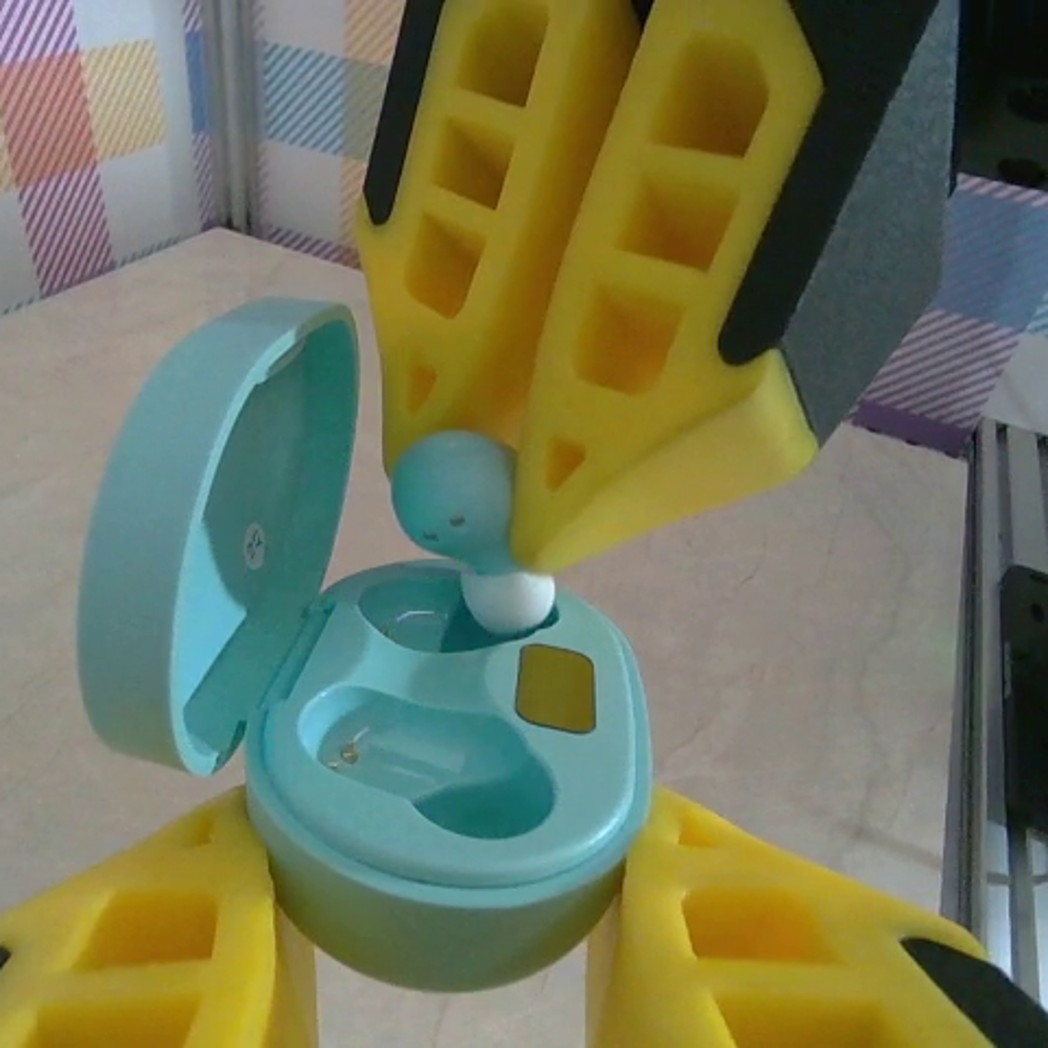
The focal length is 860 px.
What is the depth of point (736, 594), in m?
0.492
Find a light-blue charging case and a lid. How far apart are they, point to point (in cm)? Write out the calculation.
Light-blue charging case: at (448, 835), depth ~ 6.9 cm
Lid: at (167, 601), depth ~ 6.1 cm
Gap in the image plane ~ 2.8 cm
Depth gap = 6.9 - 6.1 = 0.8 cm
Total distance = sqrt(gap in the image plane**2 + depth gap**2) = sqrt(2.8**2 + 0.8**2) = 2.9 cm
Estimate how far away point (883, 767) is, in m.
0.404
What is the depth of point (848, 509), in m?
0.571
